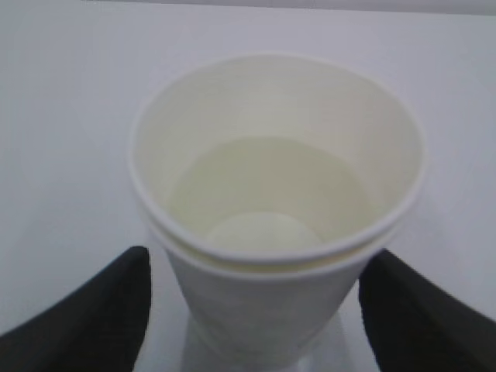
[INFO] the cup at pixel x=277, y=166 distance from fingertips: 3.9 cm
